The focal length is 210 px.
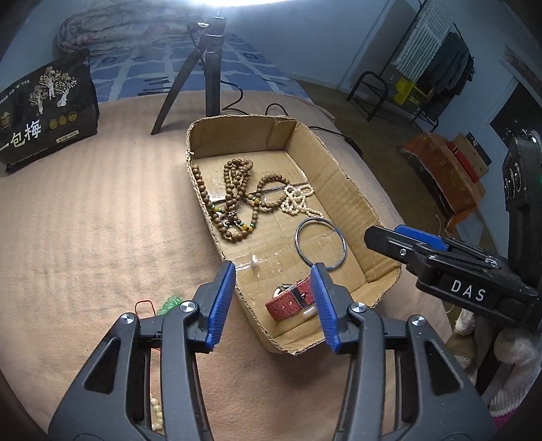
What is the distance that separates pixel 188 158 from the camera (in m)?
0.183

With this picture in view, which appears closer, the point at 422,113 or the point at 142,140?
the point at 142,140

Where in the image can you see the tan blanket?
[85, 221]

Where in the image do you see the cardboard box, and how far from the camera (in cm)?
(342,190), 25.5 cm

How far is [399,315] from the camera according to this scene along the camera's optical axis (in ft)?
0.752

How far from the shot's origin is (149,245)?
186 mm

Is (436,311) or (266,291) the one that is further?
(436,311)

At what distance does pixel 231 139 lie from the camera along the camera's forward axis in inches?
10.60

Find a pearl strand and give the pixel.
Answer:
(298,200)

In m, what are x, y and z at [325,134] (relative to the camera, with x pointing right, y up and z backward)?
(0.115, 0.170, -0.415)

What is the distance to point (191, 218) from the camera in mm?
218

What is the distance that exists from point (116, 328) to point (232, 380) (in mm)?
137

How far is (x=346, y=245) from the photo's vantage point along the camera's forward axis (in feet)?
0.830

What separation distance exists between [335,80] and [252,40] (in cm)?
91.5

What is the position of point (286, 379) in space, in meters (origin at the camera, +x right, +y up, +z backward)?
(0.014, -0.158, -0.154)

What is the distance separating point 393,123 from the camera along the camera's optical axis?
1.773 meters

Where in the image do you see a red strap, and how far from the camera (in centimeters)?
[288, 302], 14.5 centimeters

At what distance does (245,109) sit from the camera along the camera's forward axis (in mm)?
372

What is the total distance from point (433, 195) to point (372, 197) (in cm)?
131.7

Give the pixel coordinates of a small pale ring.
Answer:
(255, 263)

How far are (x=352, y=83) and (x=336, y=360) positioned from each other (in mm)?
2239

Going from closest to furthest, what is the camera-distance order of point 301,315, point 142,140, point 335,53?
point 301,315 → point 142,140 → point 335,53

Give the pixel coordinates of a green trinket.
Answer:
[171,303]
